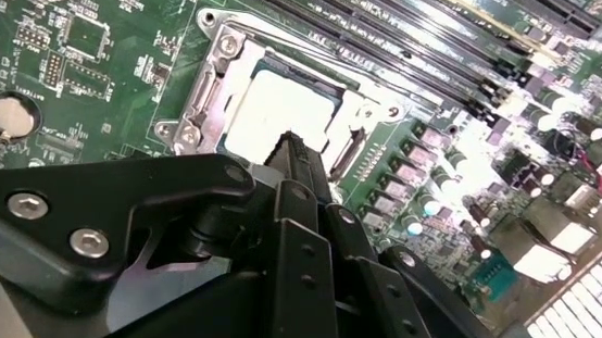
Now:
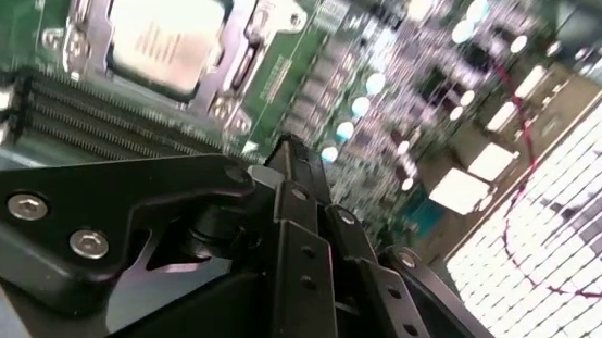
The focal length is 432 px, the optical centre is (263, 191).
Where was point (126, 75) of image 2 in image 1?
hidden
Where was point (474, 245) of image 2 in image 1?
[557, 313]
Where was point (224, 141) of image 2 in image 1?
hidden
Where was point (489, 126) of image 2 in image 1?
[562, 200]
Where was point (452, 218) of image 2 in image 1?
[528, 285]
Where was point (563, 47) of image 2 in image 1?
out of view
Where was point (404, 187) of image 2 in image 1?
[483, 256]
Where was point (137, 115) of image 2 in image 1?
hidden
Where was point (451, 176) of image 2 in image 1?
[535, 251]
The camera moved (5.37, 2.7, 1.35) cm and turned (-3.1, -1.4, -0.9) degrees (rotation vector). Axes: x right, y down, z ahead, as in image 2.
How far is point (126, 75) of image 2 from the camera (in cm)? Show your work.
Same point in image 1: hidden, so can't triangulate
Depth: about 19.8 cm
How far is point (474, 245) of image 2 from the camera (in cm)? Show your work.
Same point in image 1: (557, 313)
Lens distortion: small
With the camera's turn undone = (557, 313) rotated by (3.1, 1.4, 0.9) degrees = (567, 295)
Parallax in x = 567 - 474 = 93 px
Pixels from centre = 567 - 263 = 304 px
Depth = (focal length * move right - pixels from centre * move ahead) / parallax = (432 * 5.37 - 304 * 1.35) / 93 = (2319.84 - 410.4) / 93 = 1909.44 / 93 = 20.5 cm
